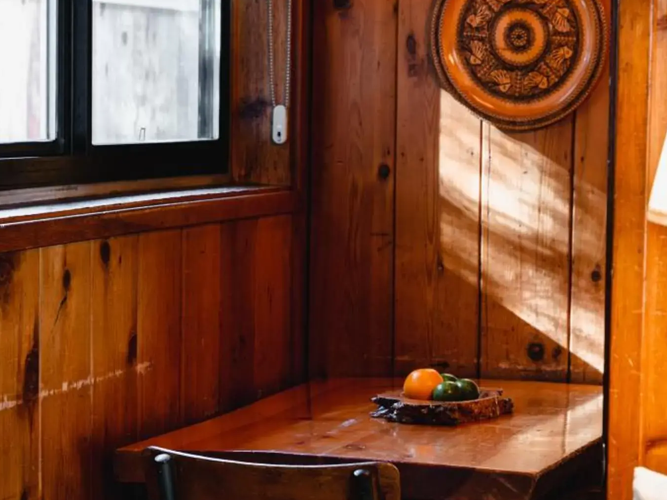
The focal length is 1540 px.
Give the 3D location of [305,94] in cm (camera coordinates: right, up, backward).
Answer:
(-6, 36, -357)

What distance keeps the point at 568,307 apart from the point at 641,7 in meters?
1.54

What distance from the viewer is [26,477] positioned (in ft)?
8.54

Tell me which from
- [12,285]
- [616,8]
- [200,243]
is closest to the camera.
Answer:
[616,8]

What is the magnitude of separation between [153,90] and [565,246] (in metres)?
0.98

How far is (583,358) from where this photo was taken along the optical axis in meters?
3.47

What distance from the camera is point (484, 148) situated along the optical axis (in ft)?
11.6

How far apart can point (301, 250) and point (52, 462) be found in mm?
1073

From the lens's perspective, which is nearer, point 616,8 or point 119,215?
point 616,8

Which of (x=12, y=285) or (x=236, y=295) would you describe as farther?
(x=236, y=295)

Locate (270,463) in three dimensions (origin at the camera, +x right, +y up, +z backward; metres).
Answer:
(-0.11, -0.36, -2.57)

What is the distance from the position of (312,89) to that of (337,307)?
20.3 inches

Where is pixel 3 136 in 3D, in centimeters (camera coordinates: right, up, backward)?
(-60, 20, -285)

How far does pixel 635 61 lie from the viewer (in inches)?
79.5

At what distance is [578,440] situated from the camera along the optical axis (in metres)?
2.77

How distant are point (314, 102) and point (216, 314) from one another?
66 centimetres

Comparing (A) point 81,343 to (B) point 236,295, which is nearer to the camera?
(A) point 81,343

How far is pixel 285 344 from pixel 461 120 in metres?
0.65

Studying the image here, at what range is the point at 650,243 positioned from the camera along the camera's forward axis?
2029 mm

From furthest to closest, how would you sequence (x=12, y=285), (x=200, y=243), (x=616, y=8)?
(x=200, y=243)
(x=12, y=285)
(x=616, y=8)

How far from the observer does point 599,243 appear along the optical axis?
11.3ft

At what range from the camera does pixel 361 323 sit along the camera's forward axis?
11.9 ft

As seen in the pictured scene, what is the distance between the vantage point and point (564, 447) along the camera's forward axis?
2.72 m
